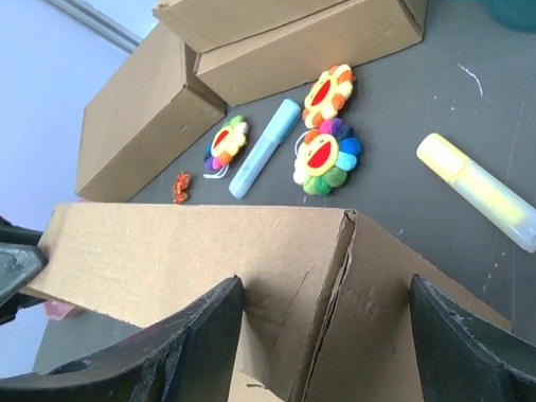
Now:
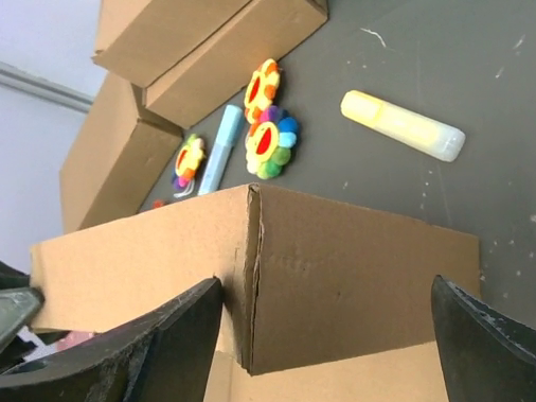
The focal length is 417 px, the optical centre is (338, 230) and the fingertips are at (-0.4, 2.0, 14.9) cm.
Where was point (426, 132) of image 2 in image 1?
[511, 211]
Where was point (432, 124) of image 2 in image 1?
[520, 205]
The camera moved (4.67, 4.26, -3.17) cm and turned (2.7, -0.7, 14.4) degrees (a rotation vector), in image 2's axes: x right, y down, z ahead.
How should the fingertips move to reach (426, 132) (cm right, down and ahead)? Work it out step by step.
Same point in image 1: (511, 211)
Lens distortion: small
With the camera's turn undone = (511, 211) rotated by (-2.7, 0.7, -14.4) degrees = (509, 187)
Disparity in x = 509 - 426 = 83 px
Pixels from centre = 509 - 338 = 171 px
Depth = (focal length * move right - pixels from centre * move ahead) / disparity = (417 * 4.67 - 171 * (-3.17)) / 83 = (1947.39 - (-542.07)) / 83 = 2489.46 / 83 = 30.0 cm
Right of the camera = (x - centre x) * depth / focal length = (426 - 338) * 30.0 / 417 = 6.3 cm
Down from the camera = (y - centre y) * depth / focal length = (132 - 230) * 30.0 / 417 = -7.1 cm
Offset = (right, down, depth) - fingertips = (6.3, -7.1, 30.0) - (-0.4, 2.0, 14.9) = (6.7, -9.1, 15.1) cm
If I closed now, would that point be between the fingertips? no
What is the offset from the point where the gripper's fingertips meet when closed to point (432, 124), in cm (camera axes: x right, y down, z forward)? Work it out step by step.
Same point in image 1: (520, 205)
Lens distortion: small
With the camera's turn undone = (520, 205) rotated by (-2.7, 0.7, -14.4) degrees = (516, 179)
Disparity in x = 516 - 432 = 84 px
Pixels from centre = 516 - 338 = 178 px
Depth = (focal length * move right - pixels from centre * move ahead) / disparity = (417 * 4.67 - 178 * (-3.17)) / 84 = (1947.39 - (-564.26)) / 84 = 2511.65 / 84 = 29.9 cm
Right of the camera = (x - centre x) * depth / focal length = (432 - 338) * 29.9 / 417 = 6.7 cm
Down from the camera = (y - centre y) * depth / focal length = (124 - 230) * 29.9 / 417 = -7.6 cm
Offset = (right, down, depth) - fingertips = (6.7, -7.6, 29.9) - (-0.4, 2.0, 14.9) = (7.1, -9.6, 15.0) cm
If I closed now, would that point be between the fingertips? no
